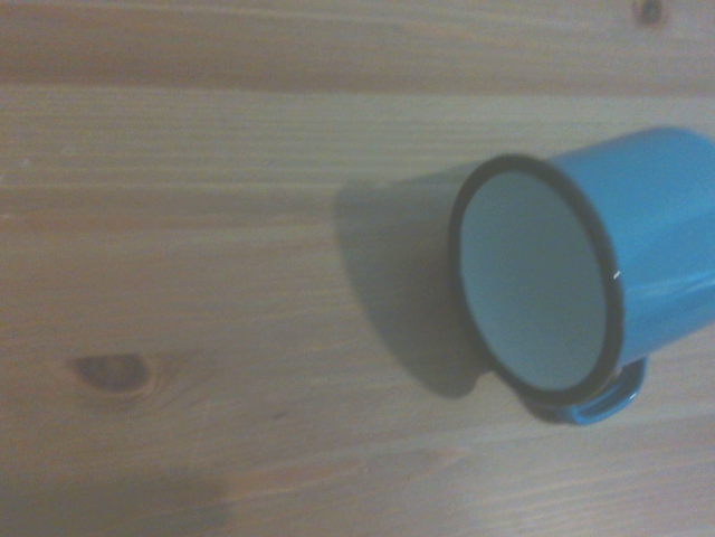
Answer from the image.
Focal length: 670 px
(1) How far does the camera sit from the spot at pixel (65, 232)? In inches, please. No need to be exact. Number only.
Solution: 10
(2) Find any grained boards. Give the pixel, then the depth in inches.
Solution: (223, 167), 11 inches
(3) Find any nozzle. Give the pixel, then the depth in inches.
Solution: Can't see any nozzle.
